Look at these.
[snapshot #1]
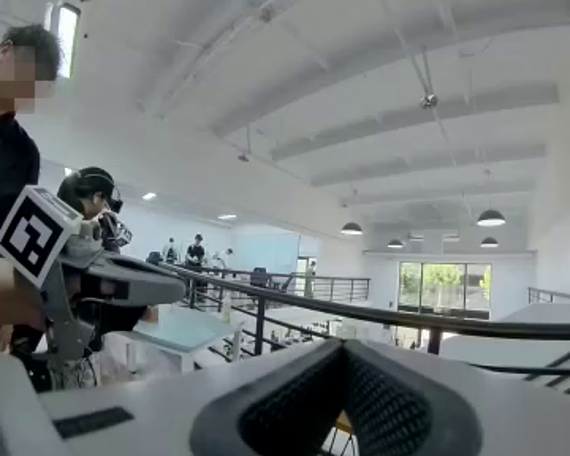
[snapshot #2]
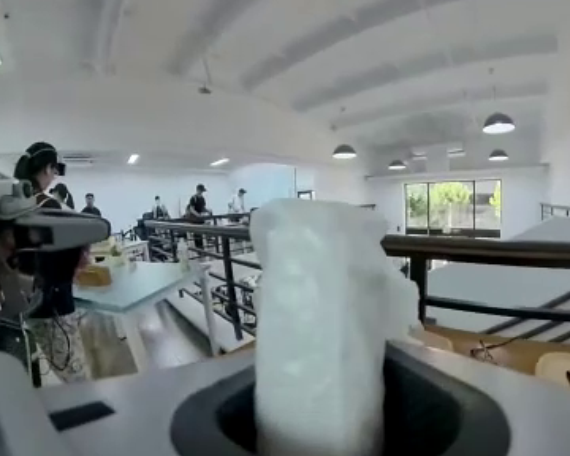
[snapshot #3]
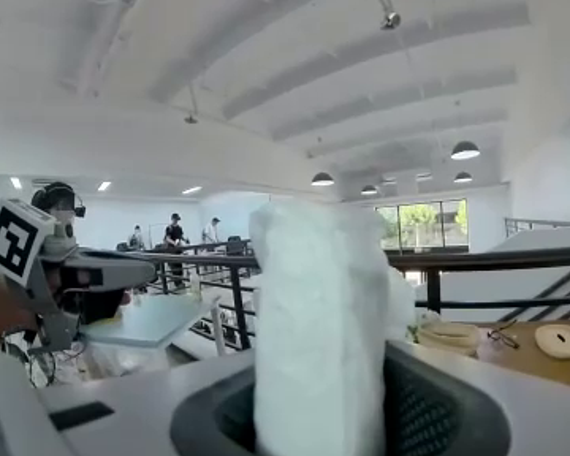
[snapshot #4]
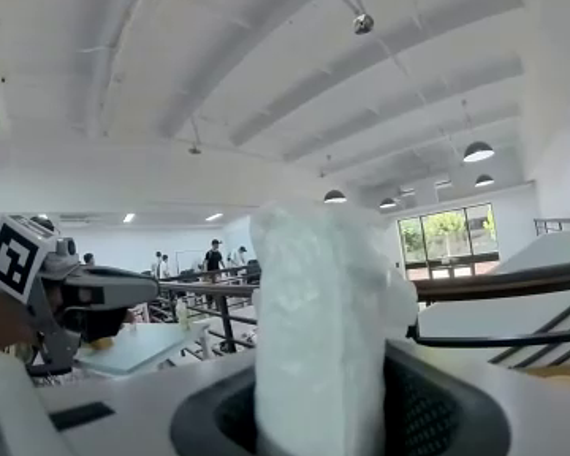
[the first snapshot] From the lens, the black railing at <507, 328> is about 75 cm away.
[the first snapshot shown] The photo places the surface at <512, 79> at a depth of 186 cm.
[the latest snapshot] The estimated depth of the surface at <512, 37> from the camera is 180 cm.
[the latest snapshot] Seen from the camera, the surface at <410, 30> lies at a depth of 226 cm.
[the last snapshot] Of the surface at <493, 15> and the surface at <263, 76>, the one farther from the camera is the surface at <263, 76>.
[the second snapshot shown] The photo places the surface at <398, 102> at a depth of 477 cm.
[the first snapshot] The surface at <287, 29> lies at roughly 213 cm from the camera.
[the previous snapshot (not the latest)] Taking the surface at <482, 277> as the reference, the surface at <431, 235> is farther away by 416 cm.
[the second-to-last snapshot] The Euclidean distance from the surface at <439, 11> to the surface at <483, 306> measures 341 cm.
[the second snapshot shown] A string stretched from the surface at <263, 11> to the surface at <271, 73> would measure 145 cm.
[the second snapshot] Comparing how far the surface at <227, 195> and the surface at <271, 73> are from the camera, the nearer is the surface at <271, 73>.
